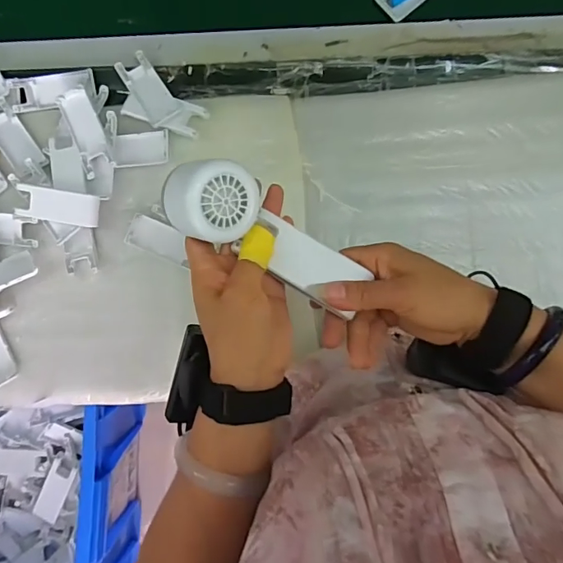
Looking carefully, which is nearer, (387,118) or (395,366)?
(395,366)

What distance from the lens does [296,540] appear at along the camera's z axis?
0.833ft

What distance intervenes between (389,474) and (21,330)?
1.487ft

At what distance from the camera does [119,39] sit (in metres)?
0.538

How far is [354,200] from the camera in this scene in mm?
541

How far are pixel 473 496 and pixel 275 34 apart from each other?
507 mm

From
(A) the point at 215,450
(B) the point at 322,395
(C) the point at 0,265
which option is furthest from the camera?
(C) the point at 0,265

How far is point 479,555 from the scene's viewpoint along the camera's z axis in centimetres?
23.1

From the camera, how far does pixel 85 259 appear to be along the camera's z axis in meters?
0.527

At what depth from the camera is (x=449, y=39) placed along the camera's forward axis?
1.764 feet

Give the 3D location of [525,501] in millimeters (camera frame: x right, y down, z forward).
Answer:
(116, 104, 249)

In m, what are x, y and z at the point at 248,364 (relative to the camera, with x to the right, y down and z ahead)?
(-0.023, 0.054, 0.312)

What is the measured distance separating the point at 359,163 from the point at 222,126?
0.543 feet

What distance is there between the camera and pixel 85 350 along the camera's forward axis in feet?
1.758

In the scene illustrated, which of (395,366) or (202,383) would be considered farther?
(395,366)

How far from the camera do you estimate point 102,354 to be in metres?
0.538

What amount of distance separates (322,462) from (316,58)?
44.8cm

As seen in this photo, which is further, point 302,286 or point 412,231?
point 412,231

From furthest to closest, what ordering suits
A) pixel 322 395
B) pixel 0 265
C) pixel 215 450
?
pixel 0 265 → pixel 322 395 → pixel 215 450

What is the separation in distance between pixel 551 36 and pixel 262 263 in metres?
0.462

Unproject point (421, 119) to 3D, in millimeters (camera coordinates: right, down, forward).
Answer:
(160, -190, 539)

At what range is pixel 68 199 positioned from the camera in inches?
20.01

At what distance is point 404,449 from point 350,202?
0.317 metres
